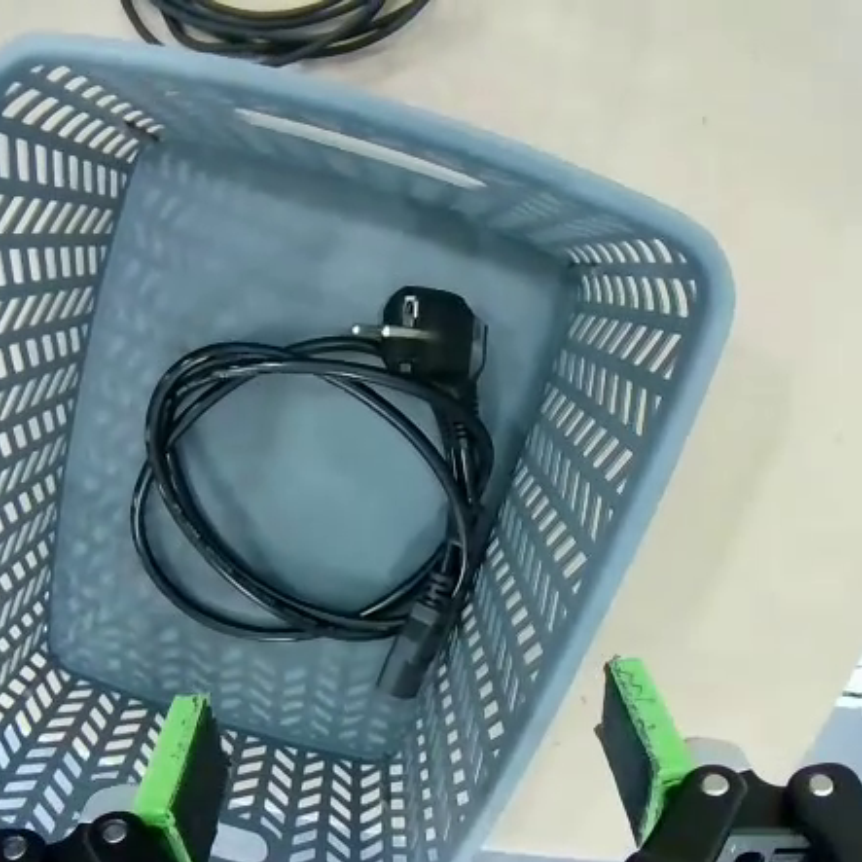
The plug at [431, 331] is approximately 4.4 centimetres in width.
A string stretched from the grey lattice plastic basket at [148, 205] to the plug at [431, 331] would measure 13.5 centimetres.
